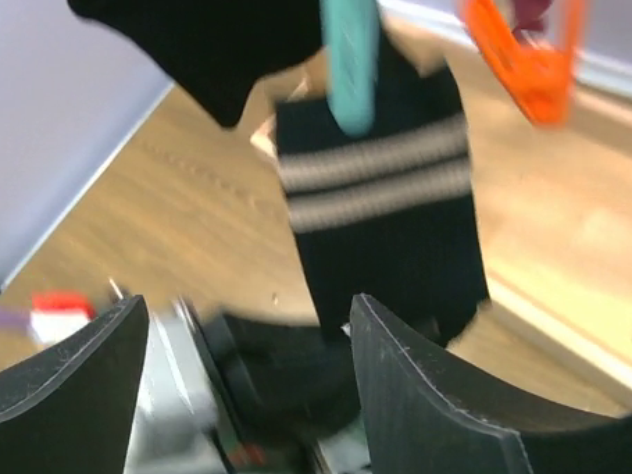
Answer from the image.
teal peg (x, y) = column 347, row 53
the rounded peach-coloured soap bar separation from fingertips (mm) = Not in view
